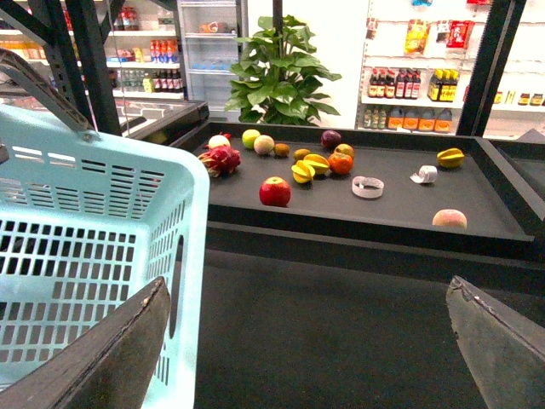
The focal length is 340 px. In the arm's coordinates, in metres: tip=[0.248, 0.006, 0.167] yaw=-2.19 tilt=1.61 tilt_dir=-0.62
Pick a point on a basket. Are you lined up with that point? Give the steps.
Basket: at (93, 256)
Where the gripper would land if it went straight down: below the picture
Offset right in the picture ≈ -0.258 m
Offset up in the picture ≈ 0.296 m
Picture right, in the arm's axes = (cos(yaw), sin(yaw)) = (cos(-2.19), sin(-2.19)) = (-0.580, -0.814)
Picture up, in the arm's axes = (-sin(yaw), cos(yaw)) = (0.814, -0.580)
Move = offset right × picture right + offset up × picture up = -0.258 × (-0.580, -0.814) + 0.296 × (0.814, -0.580) = (0.391, 0.038) m
New position = tip + move = (0.248, 0.006) + (0.391, 0.038) = (0.639, 0.044) m
Length of the move = √(0.391² + 0.038²) = 0.393 m
Lined up (within 0.02 m)? 0.393 ≥ 0.02, so no
